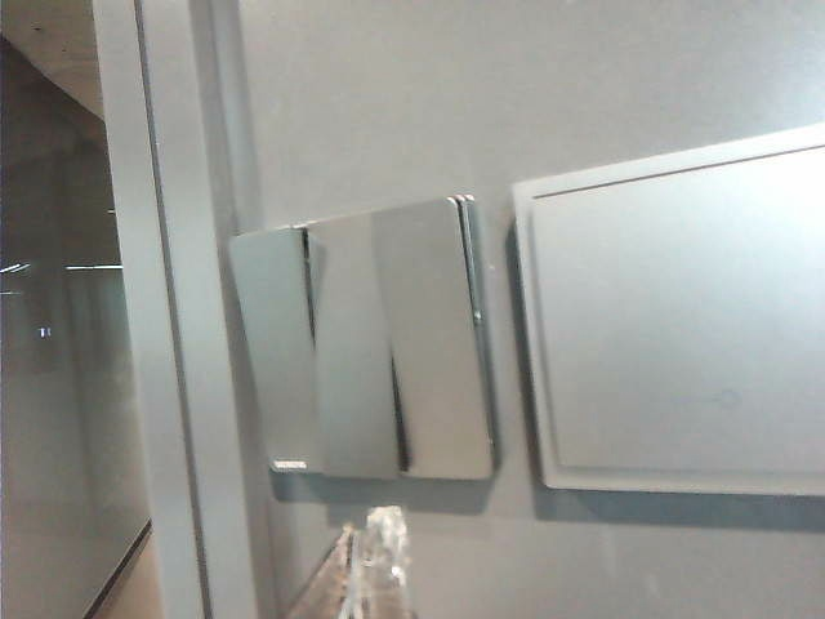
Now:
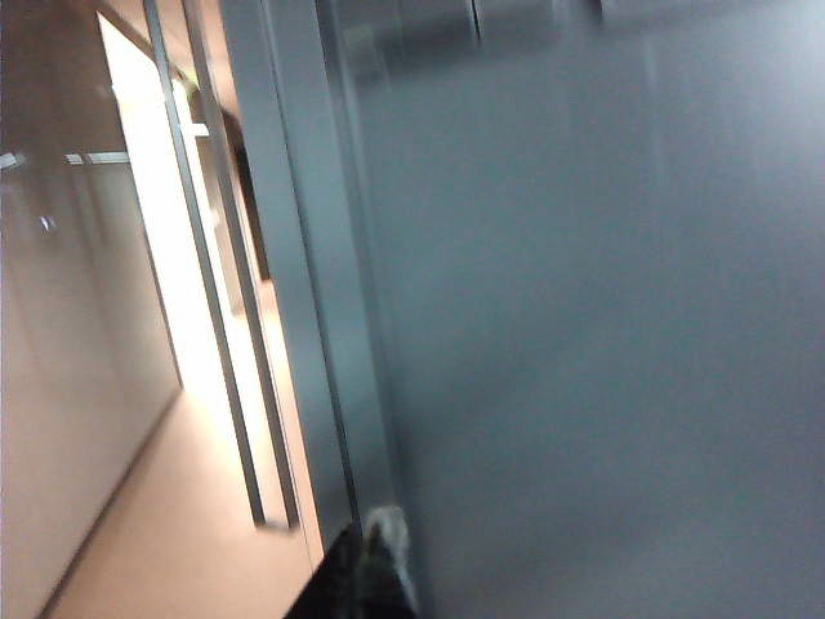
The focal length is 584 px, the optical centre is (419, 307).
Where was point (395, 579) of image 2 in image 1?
on the gripper
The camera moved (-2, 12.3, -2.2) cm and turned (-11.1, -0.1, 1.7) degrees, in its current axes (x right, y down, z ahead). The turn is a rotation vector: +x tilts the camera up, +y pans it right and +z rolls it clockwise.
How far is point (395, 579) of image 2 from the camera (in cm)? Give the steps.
Same point in image 1: it moves with the camera, so can't triangulate
Estimated depth ~ 8.1 cm
